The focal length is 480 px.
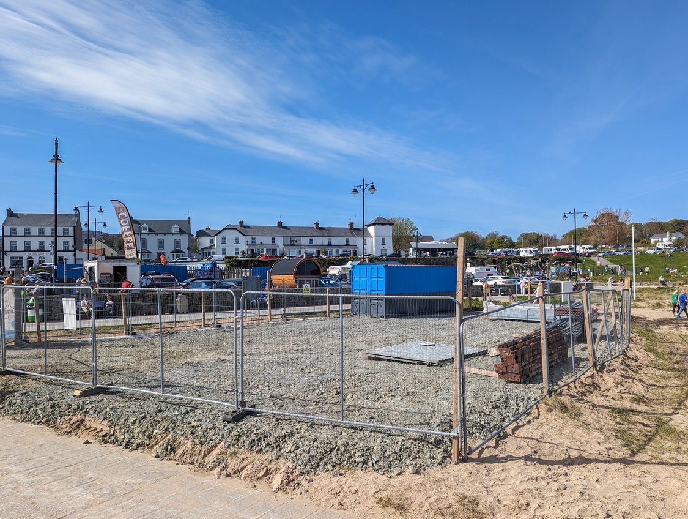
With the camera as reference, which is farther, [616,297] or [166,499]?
[616,297]

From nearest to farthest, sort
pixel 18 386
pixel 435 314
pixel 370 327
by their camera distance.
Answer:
pixel 18 386
pixel 370 327
pixel 435 314

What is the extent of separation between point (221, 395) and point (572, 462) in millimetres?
5381

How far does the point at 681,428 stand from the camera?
23.1 ft

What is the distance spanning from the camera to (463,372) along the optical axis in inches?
220

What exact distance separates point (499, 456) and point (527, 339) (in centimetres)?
468

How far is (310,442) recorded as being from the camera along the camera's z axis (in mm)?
5886

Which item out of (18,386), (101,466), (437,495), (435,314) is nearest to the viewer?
(437,495)

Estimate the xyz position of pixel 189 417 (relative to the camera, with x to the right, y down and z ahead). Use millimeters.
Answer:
(-2205, 2267, 6905)

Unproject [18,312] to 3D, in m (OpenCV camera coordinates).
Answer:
(-8.14, 1.33, 12.13)

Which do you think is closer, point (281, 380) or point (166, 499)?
point (166, 499)

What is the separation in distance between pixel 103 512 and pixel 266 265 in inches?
2206

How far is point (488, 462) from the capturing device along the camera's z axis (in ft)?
18.2

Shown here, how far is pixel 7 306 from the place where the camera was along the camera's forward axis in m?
11.9

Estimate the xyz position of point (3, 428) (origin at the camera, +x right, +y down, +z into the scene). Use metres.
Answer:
(-5.08, 2.52, 7.24)

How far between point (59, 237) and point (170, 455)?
3399 inches

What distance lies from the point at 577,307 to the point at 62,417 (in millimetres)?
15203

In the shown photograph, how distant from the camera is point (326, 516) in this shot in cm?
458

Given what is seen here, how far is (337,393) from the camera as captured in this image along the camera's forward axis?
326 inches

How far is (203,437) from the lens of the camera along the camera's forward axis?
6279 millimetres

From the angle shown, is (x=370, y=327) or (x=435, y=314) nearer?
(x=370, y=327)

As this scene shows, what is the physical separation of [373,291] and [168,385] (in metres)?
15.1

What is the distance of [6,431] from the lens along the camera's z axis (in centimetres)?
706
